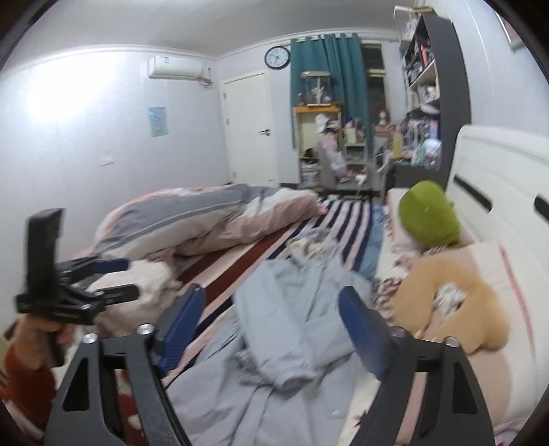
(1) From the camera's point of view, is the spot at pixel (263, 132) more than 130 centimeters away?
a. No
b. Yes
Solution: b
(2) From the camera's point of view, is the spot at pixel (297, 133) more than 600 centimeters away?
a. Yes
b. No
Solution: b
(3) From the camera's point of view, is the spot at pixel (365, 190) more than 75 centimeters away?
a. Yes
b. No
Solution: a
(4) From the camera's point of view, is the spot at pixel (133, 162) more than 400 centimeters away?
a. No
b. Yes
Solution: a
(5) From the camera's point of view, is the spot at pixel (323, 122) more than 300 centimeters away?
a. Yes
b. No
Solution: b
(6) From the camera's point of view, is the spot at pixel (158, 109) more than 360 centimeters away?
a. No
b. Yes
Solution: a
